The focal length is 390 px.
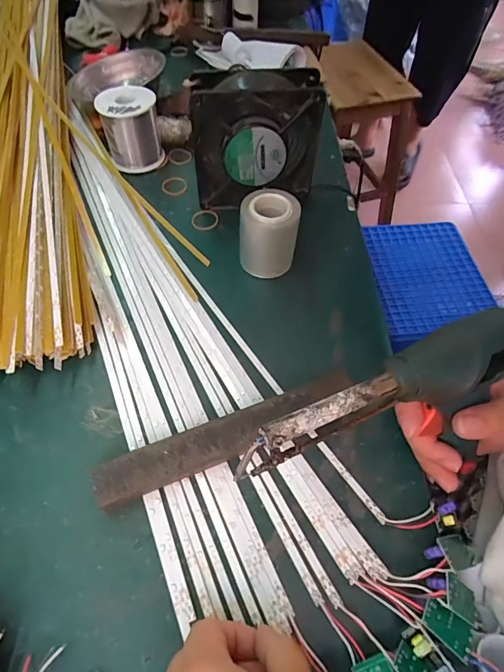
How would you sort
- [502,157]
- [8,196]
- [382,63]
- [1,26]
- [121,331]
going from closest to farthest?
1. [121,331]
2. [8,196]
3. [1,26]
4. [382,63]
5. [502,157]

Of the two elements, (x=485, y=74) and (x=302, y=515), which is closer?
(x=302, y=515)

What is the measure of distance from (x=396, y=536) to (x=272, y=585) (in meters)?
0.092

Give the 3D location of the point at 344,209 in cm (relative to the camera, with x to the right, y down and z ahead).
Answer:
(10.3, -14.1, 45.8)

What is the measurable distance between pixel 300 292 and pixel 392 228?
2.941ft

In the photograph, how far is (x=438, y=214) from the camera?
5.928ft

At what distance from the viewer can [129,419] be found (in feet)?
0.986

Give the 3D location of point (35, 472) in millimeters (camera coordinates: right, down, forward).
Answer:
(-161, 102, 274)

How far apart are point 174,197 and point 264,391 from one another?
270 mm

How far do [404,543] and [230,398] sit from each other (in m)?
0.163

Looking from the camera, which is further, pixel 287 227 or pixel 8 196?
pixel 8 196

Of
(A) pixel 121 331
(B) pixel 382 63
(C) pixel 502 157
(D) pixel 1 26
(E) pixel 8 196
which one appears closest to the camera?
(A) pixel 121 331

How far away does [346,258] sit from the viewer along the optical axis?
415 mm

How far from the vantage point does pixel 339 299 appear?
15.11 inches

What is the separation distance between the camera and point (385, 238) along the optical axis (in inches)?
45.21

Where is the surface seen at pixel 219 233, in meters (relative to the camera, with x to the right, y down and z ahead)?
(-0.036, -0.109, 0.428)

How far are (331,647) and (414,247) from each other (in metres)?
1.090

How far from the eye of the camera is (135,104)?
441mm

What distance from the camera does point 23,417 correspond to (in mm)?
299

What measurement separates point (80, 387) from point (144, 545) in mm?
140

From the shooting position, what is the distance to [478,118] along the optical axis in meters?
2.103

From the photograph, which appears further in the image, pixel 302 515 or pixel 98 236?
pixel 98 236

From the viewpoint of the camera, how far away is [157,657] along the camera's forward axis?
213 millimetres
